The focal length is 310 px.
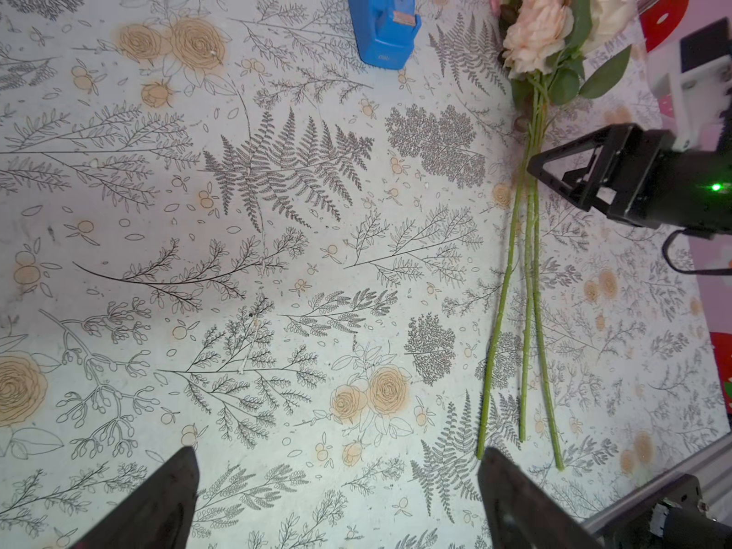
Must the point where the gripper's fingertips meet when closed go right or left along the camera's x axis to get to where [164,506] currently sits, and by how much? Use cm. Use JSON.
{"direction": "left", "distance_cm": 3.9}

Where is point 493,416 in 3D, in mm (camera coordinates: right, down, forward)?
(126, 134, 315)

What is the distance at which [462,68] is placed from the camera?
36.7 centimetres

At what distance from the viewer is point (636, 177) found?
0.266 meters

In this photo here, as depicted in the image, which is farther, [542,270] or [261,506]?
[542,270]

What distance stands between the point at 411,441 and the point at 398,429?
1.7 cm

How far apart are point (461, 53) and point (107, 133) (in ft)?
1.188

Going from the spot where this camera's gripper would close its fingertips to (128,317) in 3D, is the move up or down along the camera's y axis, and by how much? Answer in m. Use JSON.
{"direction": "up", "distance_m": 0.027}

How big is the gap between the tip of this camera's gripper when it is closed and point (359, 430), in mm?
172

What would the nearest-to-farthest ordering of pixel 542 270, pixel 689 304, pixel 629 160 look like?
pixel 629 160 → pixel 542 270 → pixel 689 304

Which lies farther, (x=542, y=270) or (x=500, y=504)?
(x=542, y=270)

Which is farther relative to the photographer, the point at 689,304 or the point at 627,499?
the point at 689,304

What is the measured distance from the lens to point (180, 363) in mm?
201

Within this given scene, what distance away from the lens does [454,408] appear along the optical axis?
296 millimetres

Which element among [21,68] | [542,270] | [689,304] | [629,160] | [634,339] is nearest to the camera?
[21,68]

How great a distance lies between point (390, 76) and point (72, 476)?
0.391 metres

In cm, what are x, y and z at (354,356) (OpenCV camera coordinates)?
(-1.1, 6.6, 25.9)

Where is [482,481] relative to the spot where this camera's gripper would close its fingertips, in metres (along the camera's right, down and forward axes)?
(0.043, 0.007, 0.003)

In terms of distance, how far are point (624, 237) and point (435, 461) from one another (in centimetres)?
40.7

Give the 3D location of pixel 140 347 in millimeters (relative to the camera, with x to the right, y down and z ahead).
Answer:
(-151, 46, 192)

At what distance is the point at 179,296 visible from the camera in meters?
0.207

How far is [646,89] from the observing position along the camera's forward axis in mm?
548

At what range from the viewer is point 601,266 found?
432 mm

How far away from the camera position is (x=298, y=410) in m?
0.232

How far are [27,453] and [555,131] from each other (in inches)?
22.87

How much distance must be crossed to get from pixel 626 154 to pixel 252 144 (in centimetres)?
30.6

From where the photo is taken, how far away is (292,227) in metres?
0.251
